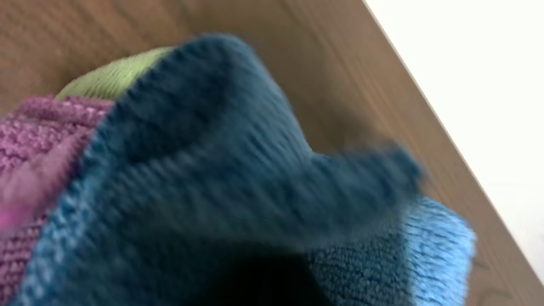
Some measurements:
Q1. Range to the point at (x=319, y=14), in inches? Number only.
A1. 7.6

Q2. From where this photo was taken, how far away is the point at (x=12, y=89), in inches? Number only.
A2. 4.1

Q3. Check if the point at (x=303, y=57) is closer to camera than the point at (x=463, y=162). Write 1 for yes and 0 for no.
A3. 1

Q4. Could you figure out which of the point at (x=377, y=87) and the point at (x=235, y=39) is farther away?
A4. point at (x=377, y=87)

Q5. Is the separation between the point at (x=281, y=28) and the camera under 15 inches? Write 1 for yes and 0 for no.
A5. 1

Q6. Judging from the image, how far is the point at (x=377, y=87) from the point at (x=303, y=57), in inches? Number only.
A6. 3.1

